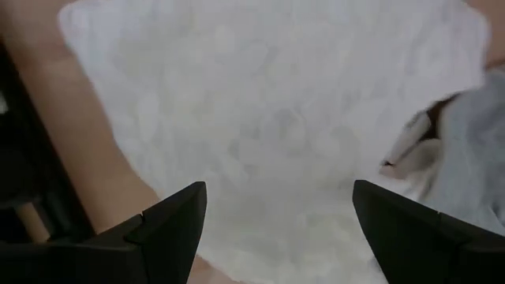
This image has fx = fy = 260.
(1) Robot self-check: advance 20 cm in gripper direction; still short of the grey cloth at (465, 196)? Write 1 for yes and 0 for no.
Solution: 0
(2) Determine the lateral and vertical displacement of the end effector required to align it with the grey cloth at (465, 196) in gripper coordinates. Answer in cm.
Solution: right: 18.8, down: 7.1
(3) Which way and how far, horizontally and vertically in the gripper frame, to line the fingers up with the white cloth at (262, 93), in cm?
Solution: left: 0.4, up: 2.4
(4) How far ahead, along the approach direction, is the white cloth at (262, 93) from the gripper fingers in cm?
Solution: 10.7
